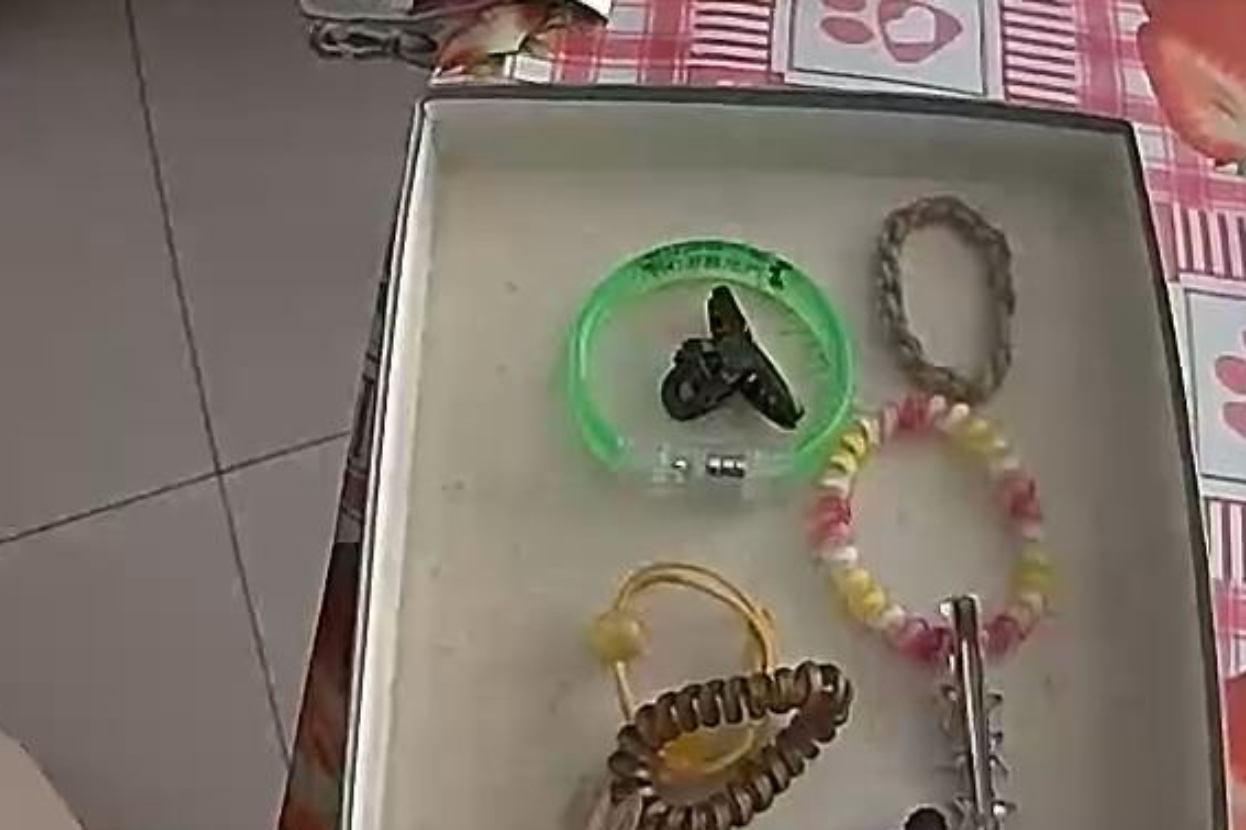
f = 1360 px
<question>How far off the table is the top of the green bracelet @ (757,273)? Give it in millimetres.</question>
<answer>18 mm.</answer>
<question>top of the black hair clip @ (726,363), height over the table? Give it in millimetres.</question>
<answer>24 mm.</answer>
